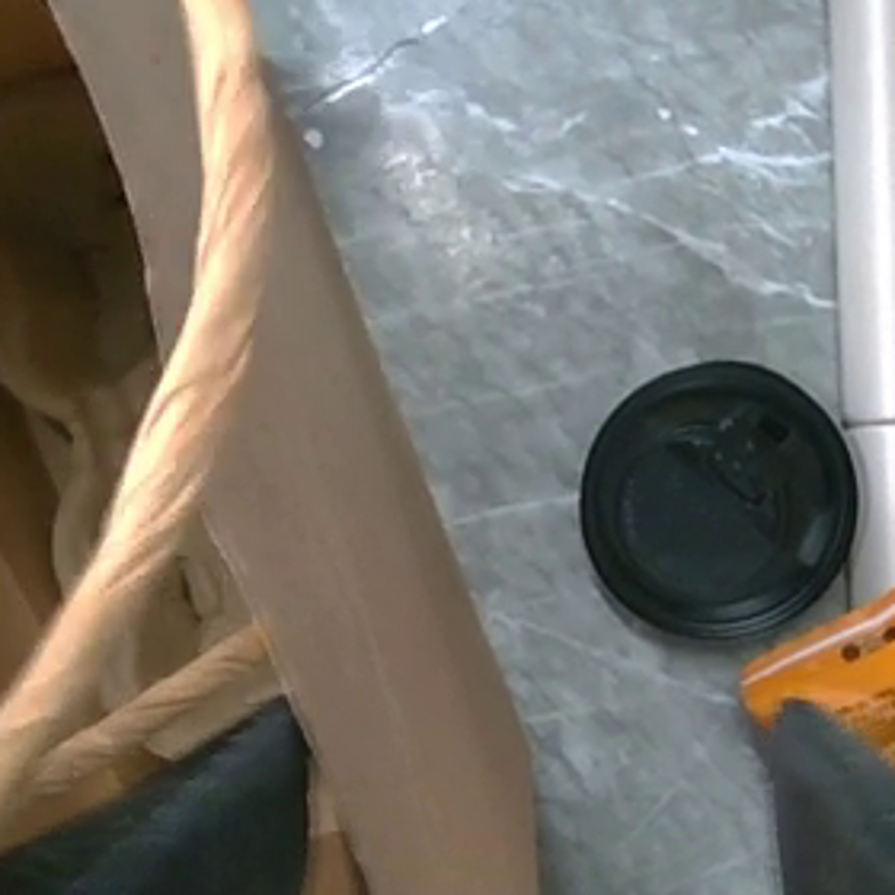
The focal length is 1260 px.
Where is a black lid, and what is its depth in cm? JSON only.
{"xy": [720, 481], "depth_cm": 42.7}
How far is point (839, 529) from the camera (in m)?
0.422
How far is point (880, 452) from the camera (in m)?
0.427
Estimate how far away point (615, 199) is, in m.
0.440
